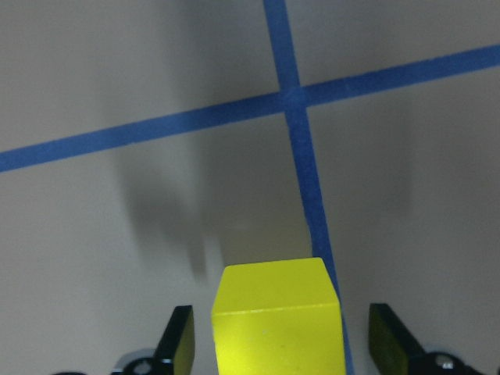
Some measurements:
How far is the block from my fingertips? In mm, please.
~25 millimetres
